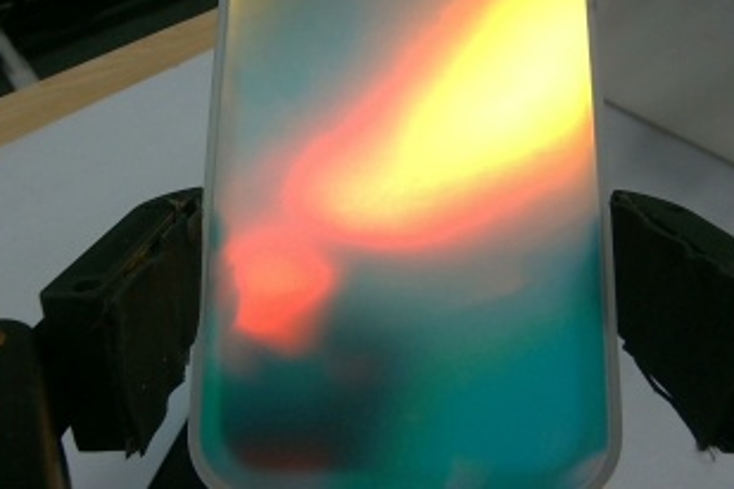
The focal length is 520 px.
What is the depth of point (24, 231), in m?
0.286
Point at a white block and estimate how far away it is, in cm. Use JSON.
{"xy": [730, 72], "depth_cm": 26.6}
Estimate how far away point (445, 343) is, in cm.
8.1
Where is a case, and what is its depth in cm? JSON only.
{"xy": [405, 205], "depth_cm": 8.3}
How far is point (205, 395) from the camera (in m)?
0.079
